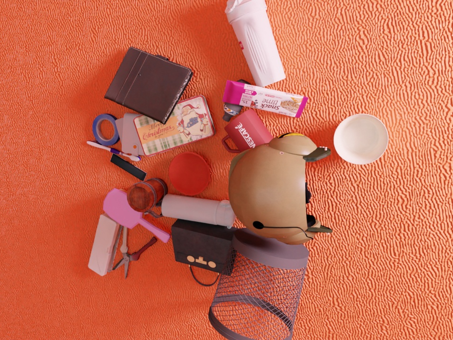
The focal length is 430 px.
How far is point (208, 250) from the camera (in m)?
1.185
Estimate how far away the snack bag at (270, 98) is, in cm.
104.5
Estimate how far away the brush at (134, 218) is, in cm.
126.7
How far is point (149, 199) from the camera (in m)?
1.168
